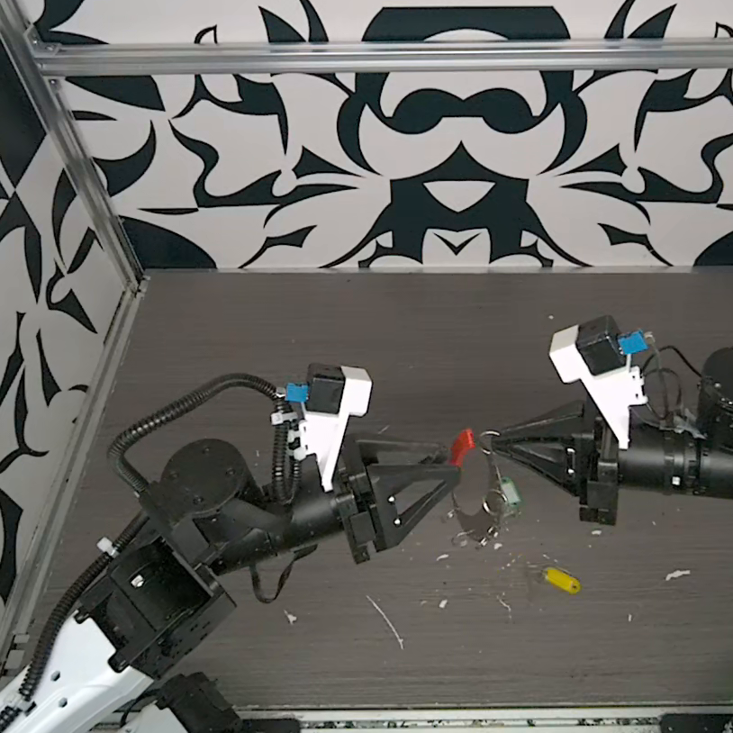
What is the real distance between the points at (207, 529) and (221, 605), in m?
0.076
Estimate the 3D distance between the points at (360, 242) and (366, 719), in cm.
75.8
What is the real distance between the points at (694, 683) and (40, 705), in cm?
68.6
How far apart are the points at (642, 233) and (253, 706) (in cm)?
96.2
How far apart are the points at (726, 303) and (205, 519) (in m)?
1.036
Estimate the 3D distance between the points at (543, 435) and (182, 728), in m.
0.443
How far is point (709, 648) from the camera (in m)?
0.823
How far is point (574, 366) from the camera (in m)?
0.482
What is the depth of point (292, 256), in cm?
124.7
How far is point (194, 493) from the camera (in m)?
0.454
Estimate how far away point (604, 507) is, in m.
0.500
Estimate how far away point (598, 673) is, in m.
0.807
